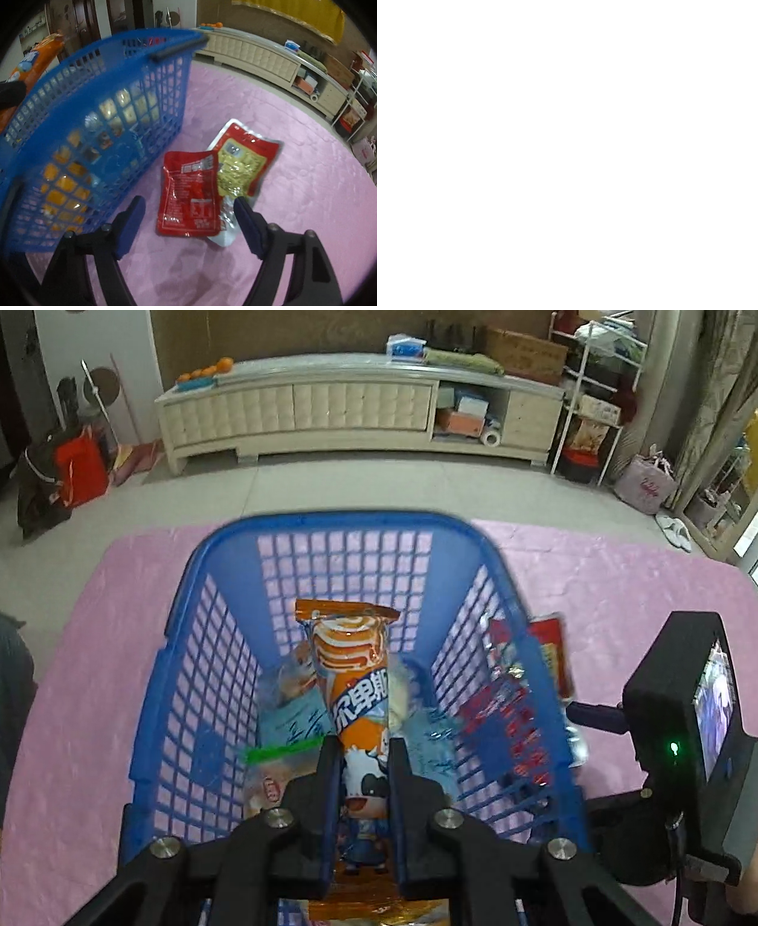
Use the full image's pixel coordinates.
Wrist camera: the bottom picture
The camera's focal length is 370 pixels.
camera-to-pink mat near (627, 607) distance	361 millimeters.
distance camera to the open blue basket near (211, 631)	191 millimeters.
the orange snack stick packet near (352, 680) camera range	119 millimeters.
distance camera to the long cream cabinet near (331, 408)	1228 millimeters.
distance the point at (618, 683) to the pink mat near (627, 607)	119 millimeters.
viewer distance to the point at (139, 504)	1181 millimeters.
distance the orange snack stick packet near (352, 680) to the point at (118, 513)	1511 millimeters.
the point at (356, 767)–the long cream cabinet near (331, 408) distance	1412 millimeters.
